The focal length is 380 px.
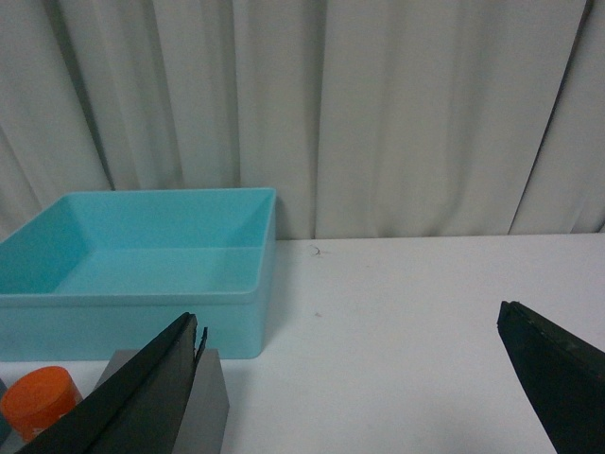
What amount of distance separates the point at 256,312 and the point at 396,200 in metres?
0.313

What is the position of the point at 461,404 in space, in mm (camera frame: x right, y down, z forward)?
(154, 168, 363)

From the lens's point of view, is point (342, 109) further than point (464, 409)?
Yes

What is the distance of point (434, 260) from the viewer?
22.19 inches

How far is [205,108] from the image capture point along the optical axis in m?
0.494

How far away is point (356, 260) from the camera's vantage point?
565mm

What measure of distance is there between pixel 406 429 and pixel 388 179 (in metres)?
0.343

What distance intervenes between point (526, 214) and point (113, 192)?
25.07 inches

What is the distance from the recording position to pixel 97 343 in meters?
0.394

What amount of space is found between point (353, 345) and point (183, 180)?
0.337m

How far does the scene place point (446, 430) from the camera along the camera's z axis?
34.0 cm

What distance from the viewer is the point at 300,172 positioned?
54.9 cm

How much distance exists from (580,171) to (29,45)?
0.751 metres

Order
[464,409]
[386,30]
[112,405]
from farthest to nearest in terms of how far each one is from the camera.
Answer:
[386,30]
[464,409]
[112,405]

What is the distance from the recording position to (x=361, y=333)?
44.4cm

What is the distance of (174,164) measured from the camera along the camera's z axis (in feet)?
1.807

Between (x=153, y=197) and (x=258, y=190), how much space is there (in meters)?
0.157

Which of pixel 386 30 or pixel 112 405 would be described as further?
pixel 386 30

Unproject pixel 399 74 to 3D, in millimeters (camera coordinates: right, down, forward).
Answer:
(123, -201, 479)

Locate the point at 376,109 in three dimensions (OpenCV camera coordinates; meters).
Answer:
(0.095, -0.159, 0.488)

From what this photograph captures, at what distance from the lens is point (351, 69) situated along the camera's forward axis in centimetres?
45.8

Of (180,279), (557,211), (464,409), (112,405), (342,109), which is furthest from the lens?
(557,211)

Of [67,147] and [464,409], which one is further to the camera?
[67,147]
